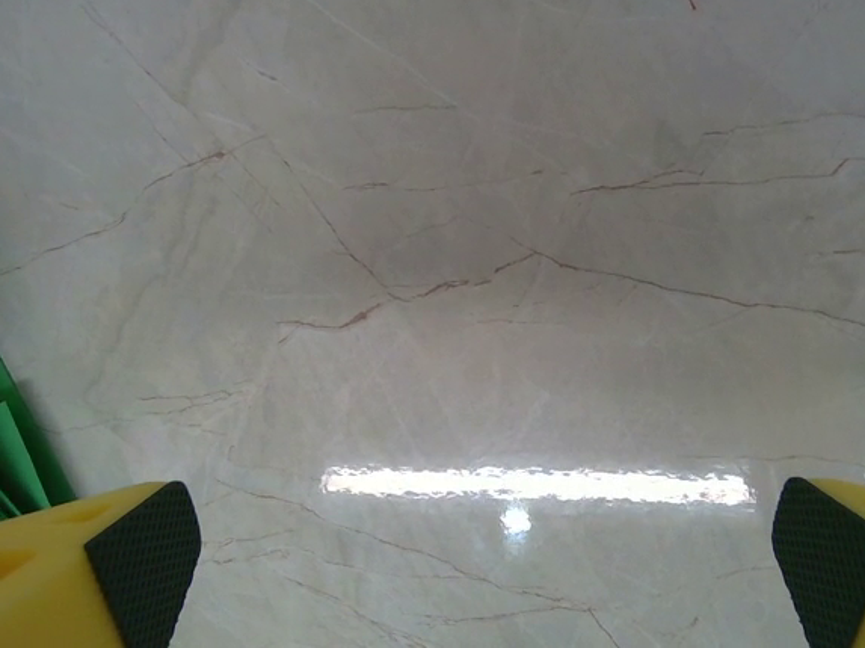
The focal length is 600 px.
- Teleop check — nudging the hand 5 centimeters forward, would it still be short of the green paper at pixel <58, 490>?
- Yes
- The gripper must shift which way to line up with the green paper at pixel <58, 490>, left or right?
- Left
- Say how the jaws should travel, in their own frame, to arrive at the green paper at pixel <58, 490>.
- 13.2 centimeters to the left, 6.5 centimeters down, 6.8 centimeters forward
